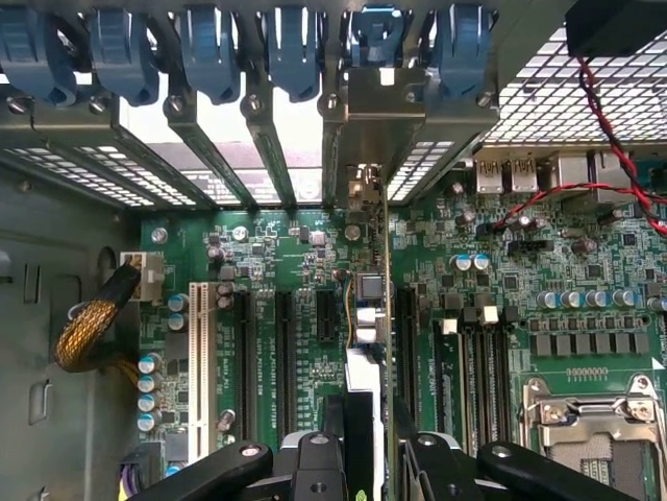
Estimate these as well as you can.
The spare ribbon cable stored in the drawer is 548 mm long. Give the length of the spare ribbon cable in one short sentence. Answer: The spare ribbon cable is 548 mm long.
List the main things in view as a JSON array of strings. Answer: ["motherboard", "blue latches", "expansion slots", "expansion card", "CPU socket", "capacitors", "power cable", "red and black wires", "metal case", "black gripper"]
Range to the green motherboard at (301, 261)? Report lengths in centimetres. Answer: 21.5
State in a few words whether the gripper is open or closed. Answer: Mostly closed, around a card
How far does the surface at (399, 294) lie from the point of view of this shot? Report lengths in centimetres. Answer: 21.3
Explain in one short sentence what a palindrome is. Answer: A palindrome is a word or phrase that reads the same forwards and backwards.
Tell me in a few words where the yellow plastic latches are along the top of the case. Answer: Those latches are blue, not yellow
